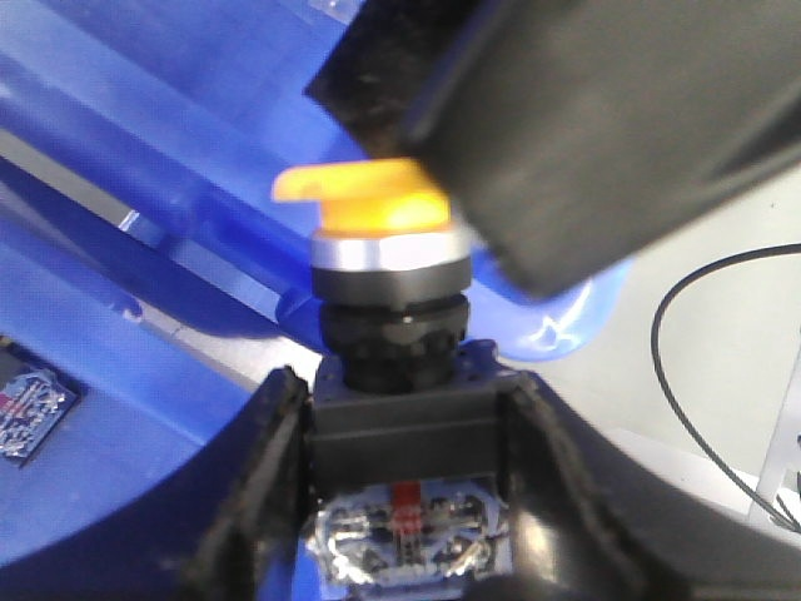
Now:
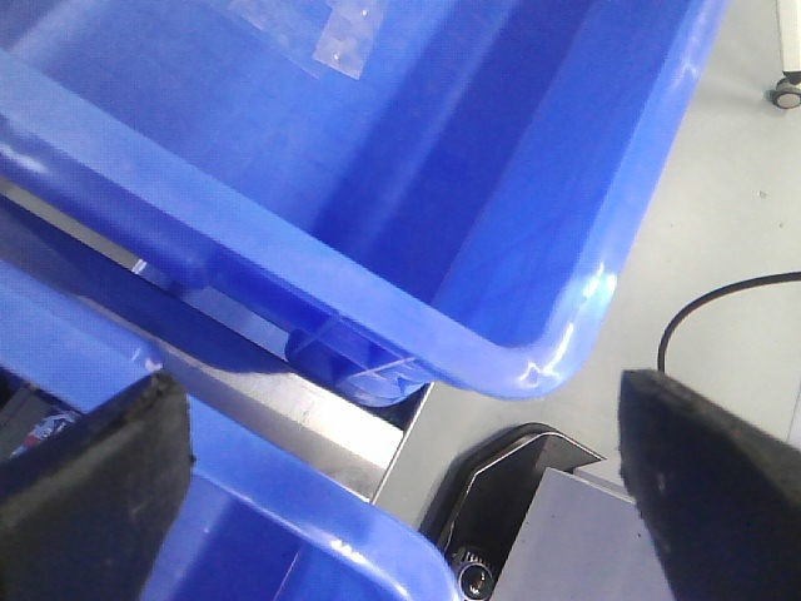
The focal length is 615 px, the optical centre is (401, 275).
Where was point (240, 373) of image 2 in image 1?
[225, 337]
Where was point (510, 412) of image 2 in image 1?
hidden
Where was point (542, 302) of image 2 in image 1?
hidden
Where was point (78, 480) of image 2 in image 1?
on the gripper
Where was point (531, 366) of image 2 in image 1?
[547, 324]
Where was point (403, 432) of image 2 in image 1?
hidden
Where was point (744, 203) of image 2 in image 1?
hidden
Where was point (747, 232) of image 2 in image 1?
[739, 212]
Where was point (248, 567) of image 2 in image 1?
hidden
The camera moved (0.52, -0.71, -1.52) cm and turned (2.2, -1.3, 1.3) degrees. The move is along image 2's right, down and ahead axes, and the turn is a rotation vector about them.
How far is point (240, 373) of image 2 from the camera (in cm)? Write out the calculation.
Same point in image 1: (225, 337)
Lens distortion: small
Corrected for the turn = (225, 337) rotated by (-2.2, 1.3, -1.3) degrees = (241, 364)
Shift in y = 364 − 373 = -9 px, too small to triangulate
Depth ≈ 28.4 cm
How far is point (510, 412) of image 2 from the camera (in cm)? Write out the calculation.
Same point in image 1: hidden, so can't triangulate
Depth ≈ 98.7 cm
